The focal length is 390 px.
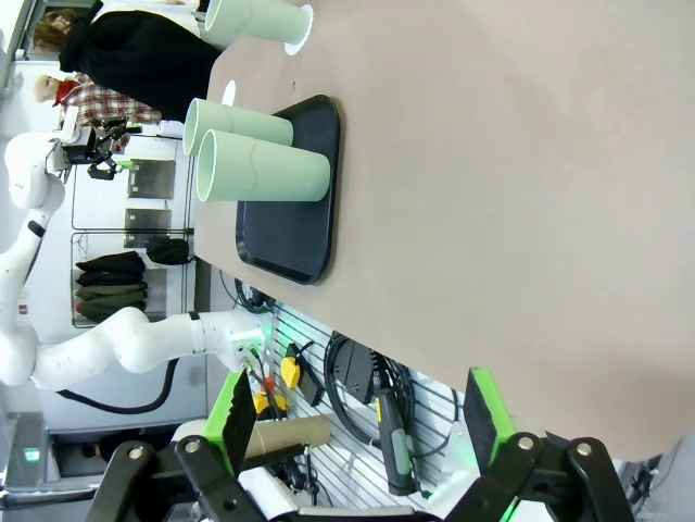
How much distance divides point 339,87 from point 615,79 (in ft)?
1.181

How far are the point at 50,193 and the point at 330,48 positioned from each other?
687mm

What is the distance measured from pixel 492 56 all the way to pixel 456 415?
460 millimetres

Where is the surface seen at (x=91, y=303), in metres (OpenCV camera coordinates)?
(-2.650, 0.336, 3.434)

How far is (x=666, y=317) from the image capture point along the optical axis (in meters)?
0.196

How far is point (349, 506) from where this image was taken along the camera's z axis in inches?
29.46

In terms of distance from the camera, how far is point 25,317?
3.203 meters

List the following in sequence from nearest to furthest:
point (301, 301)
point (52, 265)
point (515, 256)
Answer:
point (515, 256), point (301, 301), point (52, 265)

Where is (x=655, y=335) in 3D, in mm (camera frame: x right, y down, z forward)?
(202, 42, 202)

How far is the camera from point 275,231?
0.644 m

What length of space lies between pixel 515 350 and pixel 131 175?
427.8 centimetres

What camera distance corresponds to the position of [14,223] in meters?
2.982

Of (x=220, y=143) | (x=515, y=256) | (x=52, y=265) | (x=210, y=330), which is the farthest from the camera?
(x=52, y=265)

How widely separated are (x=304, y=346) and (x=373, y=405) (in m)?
0.242

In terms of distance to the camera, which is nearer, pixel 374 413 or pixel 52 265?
pixel 374 413

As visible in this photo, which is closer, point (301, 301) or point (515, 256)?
point (515, 256)

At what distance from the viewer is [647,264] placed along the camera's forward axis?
0.680 feet

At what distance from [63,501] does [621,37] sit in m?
4.779

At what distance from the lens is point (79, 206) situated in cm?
336.1

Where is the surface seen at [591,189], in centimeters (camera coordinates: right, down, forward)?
(17.3, -5.8, 24.0)

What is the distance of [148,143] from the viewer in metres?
3.670

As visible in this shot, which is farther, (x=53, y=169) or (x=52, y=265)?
(x=52, y=265)

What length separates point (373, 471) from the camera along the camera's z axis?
26.57 inches
